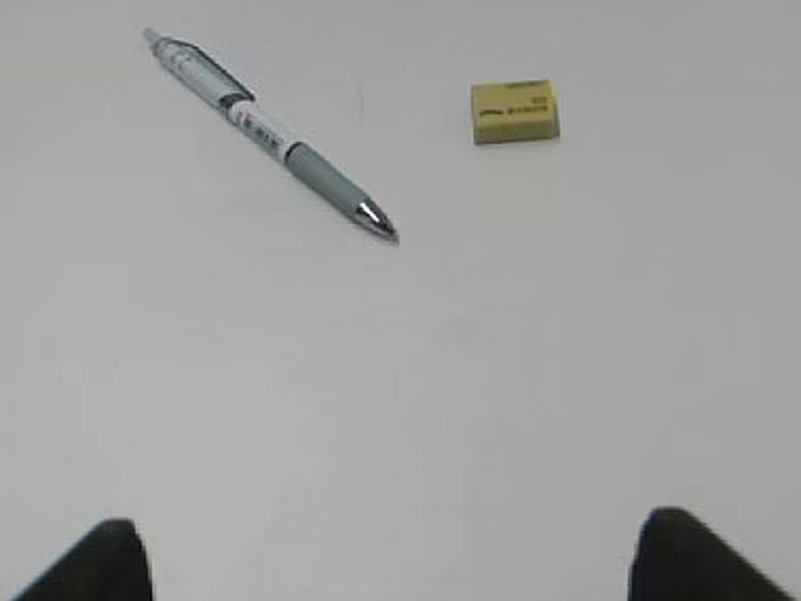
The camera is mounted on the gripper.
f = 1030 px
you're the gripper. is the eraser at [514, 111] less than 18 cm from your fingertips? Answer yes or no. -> no
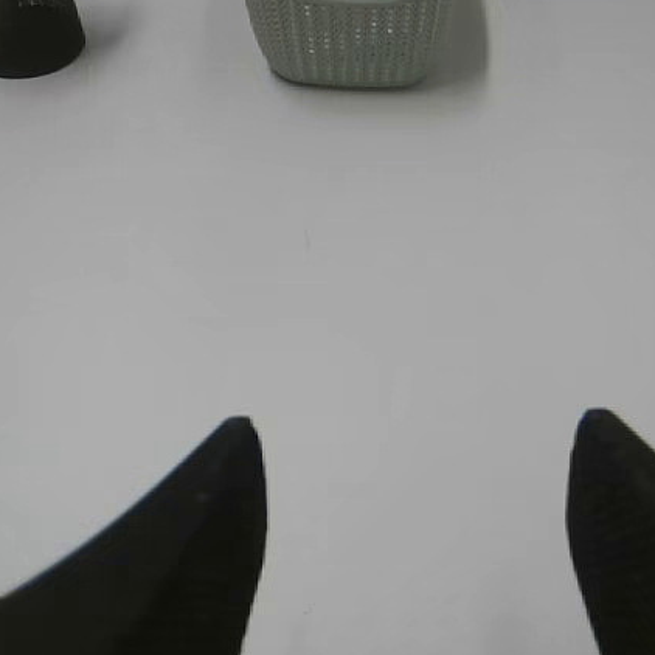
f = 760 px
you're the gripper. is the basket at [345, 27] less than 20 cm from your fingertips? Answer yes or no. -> no
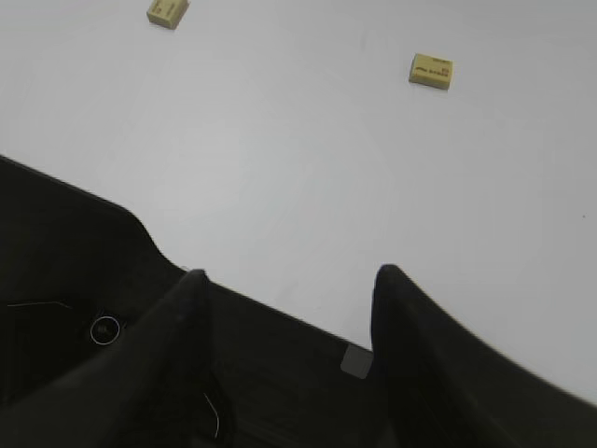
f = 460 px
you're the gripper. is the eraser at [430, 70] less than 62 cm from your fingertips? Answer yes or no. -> yes
